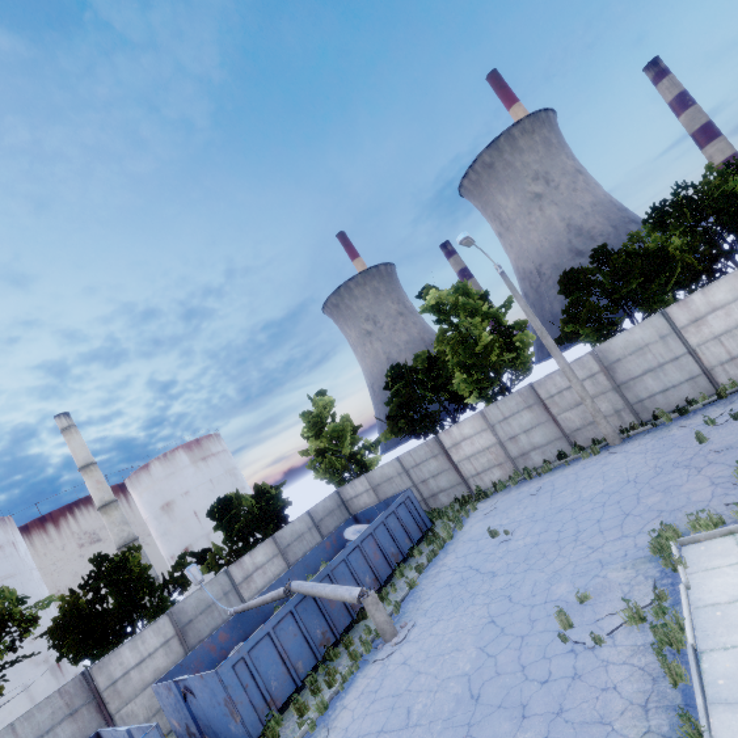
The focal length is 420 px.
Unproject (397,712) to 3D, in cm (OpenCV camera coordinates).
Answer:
(64, 759, 899)

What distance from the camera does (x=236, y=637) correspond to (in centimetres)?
1585

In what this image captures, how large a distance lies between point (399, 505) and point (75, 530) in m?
76.7

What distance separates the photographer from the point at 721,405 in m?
14.5

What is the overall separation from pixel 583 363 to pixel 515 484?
6315mm

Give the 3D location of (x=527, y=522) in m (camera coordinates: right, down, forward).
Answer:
(5.65, 5.48, 14.64)

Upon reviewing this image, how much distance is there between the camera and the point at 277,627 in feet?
42.2

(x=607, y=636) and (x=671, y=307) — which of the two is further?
(x=671, y=307)

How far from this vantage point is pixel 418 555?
58.4ft

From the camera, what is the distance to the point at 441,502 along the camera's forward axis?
2311cm

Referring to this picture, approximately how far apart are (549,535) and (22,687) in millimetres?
44318

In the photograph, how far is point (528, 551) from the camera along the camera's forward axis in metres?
12.5

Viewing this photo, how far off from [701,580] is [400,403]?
18.9m

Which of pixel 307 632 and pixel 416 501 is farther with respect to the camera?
pixel 416 501

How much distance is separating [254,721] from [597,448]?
49.6ft

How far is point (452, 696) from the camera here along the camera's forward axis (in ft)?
27.8

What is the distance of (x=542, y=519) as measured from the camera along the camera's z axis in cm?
1415

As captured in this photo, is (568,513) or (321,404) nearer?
(568,513)

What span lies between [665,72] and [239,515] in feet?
346

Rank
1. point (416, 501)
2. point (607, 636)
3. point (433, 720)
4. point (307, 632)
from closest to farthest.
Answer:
point (607, 636)
point (433, 720)
point (307, 632)
point (416, 501)

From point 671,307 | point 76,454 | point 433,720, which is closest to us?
point 433,720

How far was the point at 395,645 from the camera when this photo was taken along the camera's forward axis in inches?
463

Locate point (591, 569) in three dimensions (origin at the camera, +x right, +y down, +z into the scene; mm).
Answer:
(5358, 4835, 9824)
